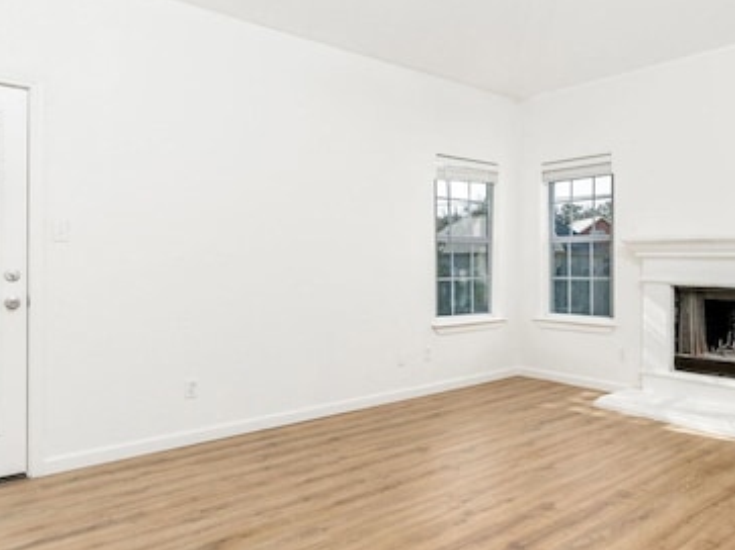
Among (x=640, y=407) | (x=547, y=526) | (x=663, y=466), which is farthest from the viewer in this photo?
(x=640, y=407)

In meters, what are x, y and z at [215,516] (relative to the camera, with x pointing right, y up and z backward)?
(-0.65, -1.08, -2.86)

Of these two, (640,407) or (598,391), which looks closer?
(640,407)

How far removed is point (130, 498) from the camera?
3.15 meters

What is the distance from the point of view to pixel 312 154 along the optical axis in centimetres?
454

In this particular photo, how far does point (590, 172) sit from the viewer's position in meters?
5.18

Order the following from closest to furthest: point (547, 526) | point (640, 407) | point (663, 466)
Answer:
point (547, 526) < point (663, 466) < point (640, 407)

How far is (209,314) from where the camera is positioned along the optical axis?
4.12m

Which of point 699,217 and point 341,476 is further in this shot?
point 699,217

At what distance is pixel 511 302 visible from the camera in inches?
227

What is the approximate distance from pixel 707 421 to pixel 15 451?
4.10 m

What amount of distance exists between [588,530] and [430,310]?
289cm

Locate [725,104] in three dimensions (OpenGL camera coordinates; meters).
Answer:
(2.66, 1.28, -4.09)

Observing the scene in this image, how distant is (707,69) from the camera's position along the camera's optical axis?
4.19 meters

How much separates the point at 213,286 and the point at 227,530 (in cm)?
179

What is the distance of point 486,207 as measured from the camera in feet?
18.7

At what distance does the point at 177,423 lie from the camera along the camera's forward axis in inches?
158

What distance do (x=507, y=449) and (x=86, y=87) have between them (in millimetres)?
3180

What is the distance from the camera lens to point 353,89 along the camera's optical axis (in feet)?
15.5

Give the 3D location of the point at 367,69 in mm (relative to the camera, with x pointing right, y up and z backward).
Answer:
(34, 1603, -4791)

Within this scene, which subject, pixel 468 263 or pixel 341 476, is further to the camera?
pixel 468 263

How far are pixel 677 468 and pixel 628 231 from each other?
2318mm

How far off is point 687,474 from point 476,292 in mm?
2854
